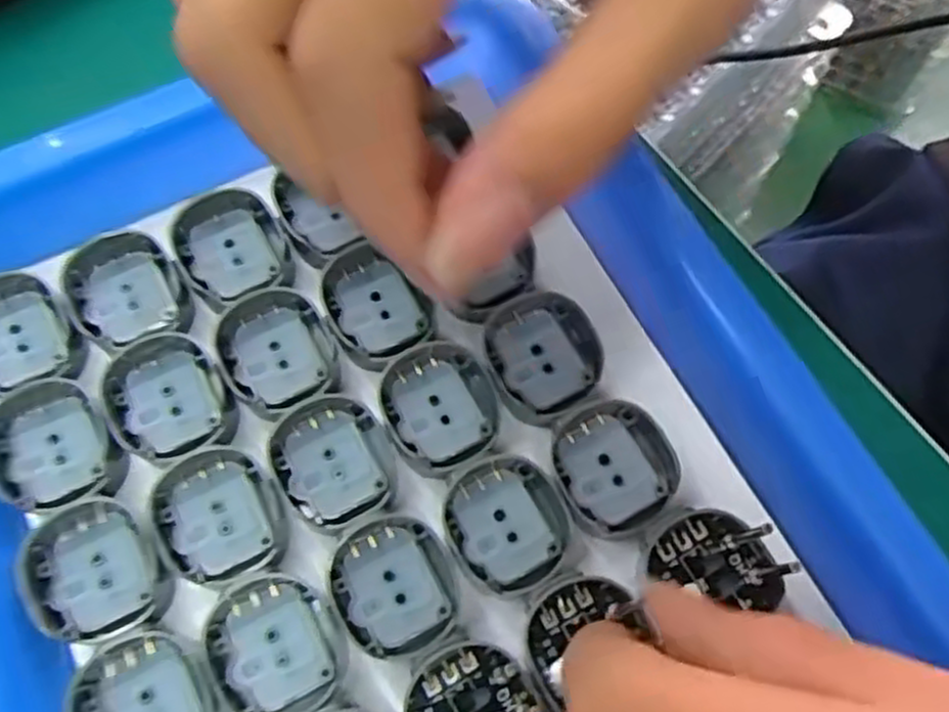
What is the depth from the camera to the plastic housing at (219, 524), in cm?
17.4
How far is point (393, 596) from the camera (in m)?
0.17
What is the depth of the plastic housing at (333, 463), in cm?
17.9
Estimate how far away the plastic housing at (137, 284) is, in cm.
19.2
